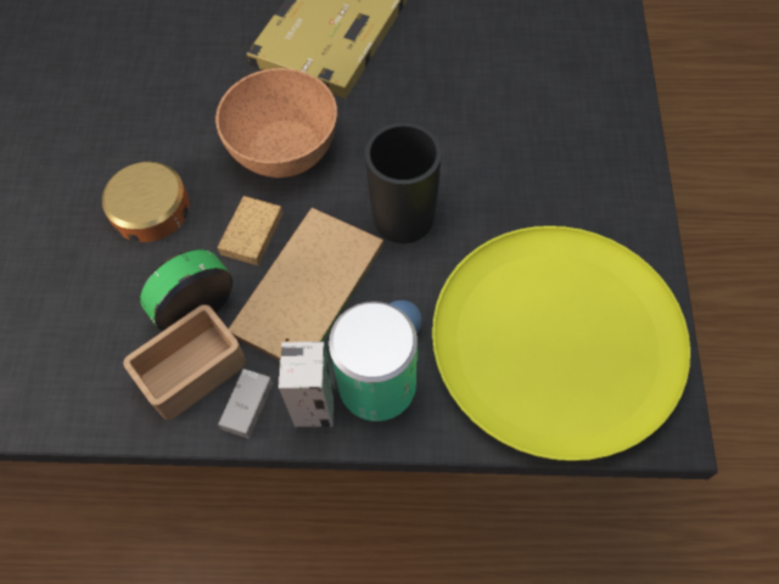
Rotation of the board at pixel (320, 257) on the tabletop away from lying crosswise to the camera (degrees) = 62
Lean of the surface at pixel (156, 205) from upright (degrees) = 90
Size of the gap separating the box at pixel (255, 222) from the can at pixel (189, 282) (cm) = 2.9
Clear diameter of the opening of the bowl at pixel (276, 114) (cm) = 12.3
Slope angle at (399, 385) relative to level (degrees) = 90
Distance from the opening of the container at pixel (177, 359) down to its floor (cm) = 3.8
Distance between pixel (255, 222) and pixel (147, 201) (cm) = 11.2
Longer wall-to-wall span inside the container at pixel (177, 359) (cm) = 8.4
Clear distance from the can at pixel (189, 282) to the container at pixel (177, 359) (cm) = 0.4
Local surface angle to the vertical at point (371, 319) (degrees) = 90
